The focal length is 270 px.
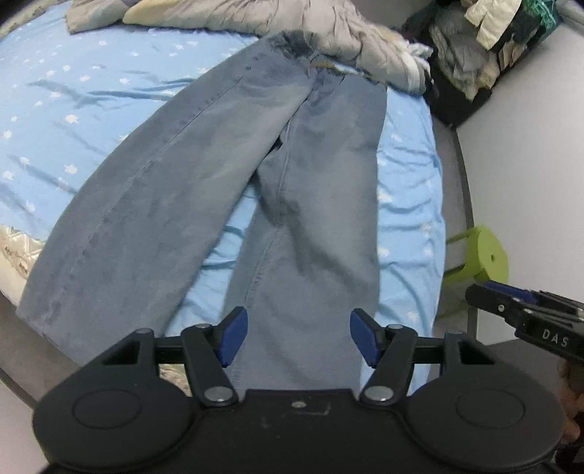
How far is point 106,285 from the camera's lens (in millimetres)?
283

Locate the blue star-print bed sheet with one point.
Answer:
[66, 109]

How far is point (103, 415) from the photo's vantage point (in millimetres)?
41

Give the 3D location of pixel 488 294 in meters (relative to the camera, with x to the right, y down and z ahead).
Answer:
(0.146, 0.034, 0.172)

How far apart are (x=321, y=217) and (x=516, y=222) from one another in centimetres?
146.6

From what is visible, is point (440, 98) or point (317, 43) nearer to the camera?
point (317, 43)

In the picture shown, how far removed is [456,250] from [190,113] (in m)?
1.05

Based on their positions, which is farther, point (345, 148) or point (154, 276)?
point (345, 148)

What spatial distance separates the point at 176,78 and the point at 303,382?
2.126 feet

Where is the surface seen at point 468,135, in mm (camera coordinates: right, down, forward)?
(1428, -977, 1827)

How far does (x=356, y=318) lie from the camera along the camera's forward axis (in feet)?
0.41

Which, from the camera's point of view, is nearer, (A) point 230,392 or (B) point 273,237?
(A) point 230,392

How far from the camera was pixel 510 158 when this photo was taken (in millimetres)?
1338

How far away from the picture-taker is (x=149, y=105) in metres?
0.42

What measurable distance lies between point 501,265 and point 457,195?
93.9cm

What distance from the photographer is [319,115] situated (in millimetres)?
517

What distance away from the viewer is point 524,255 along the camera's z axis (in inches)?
43.42

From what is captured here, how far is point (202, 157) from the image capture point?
411 mm
